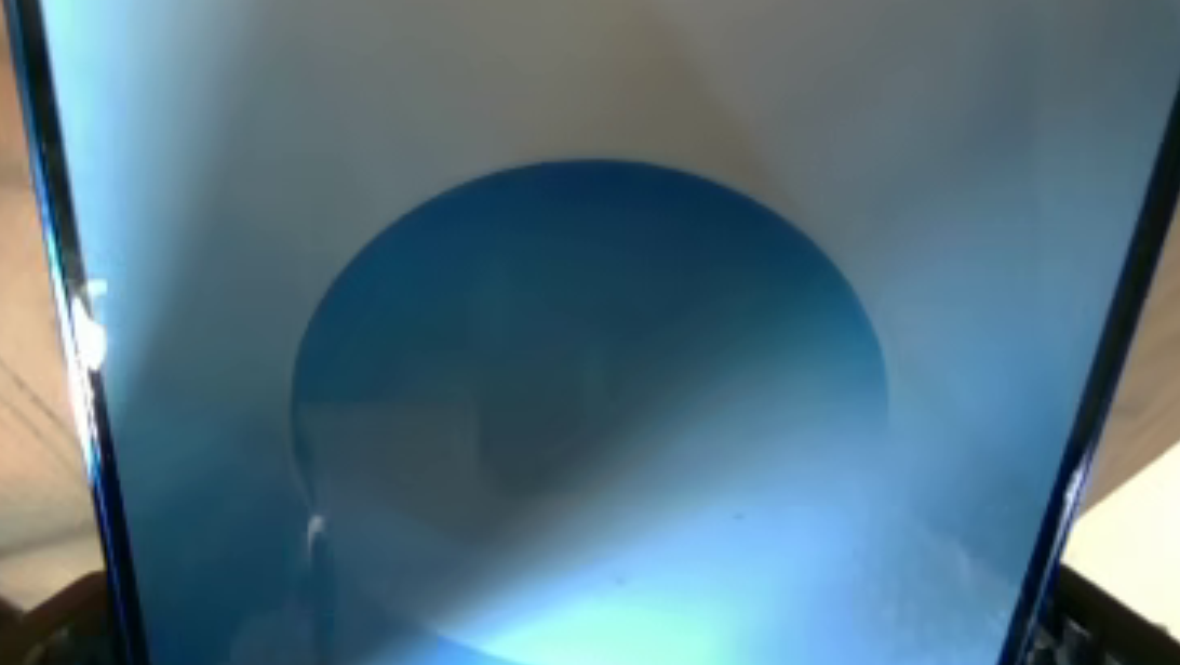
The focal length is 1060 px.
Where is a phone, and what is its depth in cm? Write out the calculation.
Position in the image: (624, 27)
Opposite edges: (53, 257), (1149, 271)
Apparent size = √((1149 − 53)² + (271 − 257)²) = 1096 px
True size ≈ 7.5 cm
Depth = focal length × true size ÷ apparent size = 1060 × 7.5 ÷ 1096 = 7.3 cm
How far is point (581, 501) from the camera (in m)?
0.08
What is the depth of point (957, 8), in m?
0.07
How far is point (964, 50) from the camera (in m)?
0.07
